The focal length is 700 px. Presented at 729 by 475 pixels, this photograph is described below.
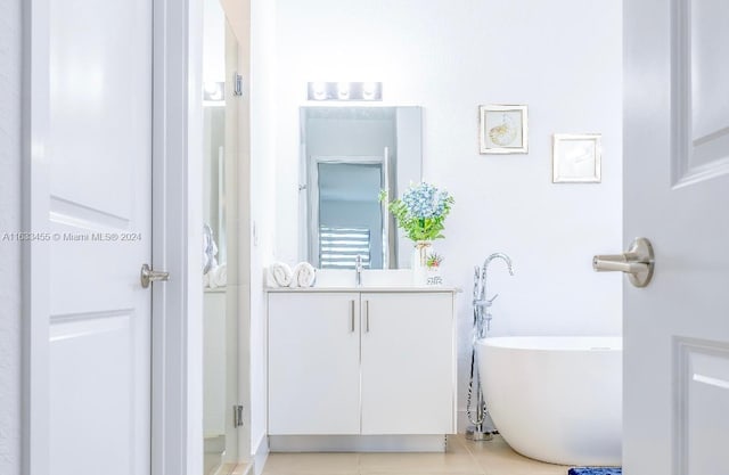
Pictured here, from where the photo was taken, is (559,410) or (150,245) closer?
(150,245)

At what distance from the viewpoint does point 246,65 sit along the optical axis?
10.0 ft

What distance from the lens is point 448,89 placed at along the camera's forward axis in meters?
4.12

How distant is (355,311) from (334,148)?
1087 mm

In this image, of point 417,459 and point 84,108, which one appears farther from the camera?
point 417,459

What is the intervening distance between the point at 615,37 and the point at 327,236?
2.06 meters

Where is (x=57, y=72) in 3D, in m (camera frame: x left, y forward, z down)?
(0.51, 1.16, -0.27)

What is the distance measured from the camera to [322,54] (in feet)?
13.6

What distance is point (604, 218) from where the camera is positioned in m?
4.08

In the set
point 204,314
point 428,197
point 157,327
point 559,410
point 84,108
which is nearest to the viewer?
point 84,108

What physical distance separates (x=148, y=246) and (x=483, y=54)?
116 inches

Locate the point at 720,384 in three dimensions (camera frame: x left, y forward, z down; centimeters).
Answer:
(-37, 72, 15)

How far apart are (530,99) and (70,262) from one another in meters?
3.37

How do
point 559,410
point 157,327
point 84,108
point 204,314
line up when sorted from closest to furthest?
point 84,108, point 157,327, point 204,314, point 559,410

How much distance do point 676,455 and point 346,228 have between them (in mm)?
3323

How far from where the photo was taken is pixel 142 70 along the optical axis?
165 centimetres

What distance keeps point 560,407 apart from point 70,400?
2.49 meters

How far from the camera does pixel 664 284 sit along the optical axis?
2.78 feet

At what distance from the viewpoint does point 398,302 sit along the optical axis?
11.4 ft

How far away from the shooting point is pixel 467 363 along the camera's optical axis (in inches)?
159

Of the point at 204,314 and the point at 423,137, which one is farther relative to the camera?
the point at 423,137

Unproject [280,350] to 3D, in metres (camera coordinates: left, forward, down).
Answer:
(0.42, 3.51, 0.56)

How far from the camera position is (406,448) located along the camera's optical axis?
355 centimetres
